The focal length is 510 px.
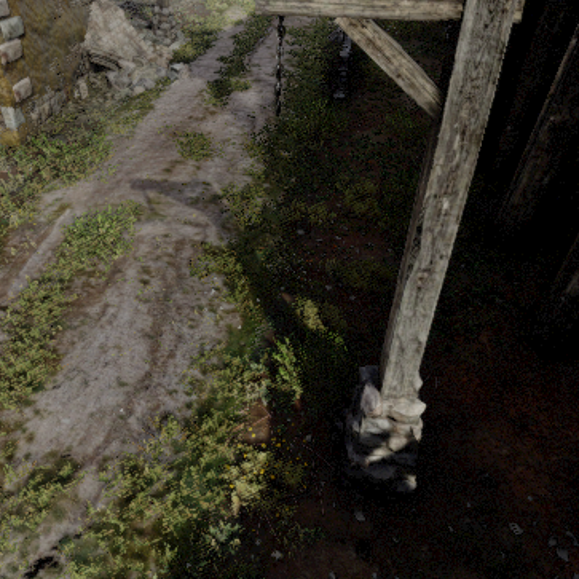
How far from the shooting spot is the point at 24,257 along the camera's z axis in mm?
7887

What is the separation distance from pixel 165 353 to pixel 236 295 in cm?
134

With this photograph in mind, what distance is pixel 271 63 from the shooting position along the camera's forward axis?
48.5ft

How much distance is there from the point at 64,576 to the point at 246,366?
9.48 ft

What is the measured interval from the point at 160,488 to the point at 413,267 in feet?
11.3

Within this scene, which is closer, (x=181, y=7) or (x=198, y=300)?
(x=198, y=300)

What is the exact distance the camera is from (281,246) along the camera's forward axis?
8.55 m

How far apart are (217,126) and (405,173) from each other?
4652 millimetres

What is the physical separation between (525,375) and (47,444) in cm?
581

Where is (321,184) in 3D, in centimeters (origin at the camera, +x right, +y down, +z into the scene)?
(63, -216, 1019)

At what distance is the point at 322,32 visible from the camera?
17241 millimetres

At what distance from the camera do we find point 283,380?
6603 mm

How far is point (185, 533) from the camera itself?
518 cm

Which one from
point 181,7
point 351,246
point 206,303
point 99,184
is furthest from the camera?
point 181,7

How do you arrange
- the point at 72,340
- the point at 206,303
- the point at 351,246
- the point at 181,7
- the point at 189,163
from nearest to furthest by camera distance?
the point at 72,340 < the point at 206,303 < the point at 351,246 < the point at 189,163 < the point at 181,7

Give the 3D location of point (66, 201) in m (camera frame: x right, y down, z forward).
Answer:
(-4.17, -1.65, 9.12)

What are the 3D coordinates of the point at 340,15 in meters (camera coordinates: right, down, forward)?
(0.31, -1.67, 2.94)

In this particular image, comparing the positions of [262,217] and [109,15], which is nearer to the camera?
[262,217]

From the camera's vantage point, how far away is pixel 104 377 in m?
6.31

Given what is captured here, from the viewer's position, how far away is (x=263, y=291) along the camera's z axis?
25.5 ft

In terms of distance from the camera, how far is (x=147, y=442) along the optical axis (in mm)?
5734

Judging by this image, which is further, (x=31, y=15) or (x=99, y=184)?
(x=31, y=15)

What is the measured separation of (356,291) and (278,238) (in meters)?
1.72
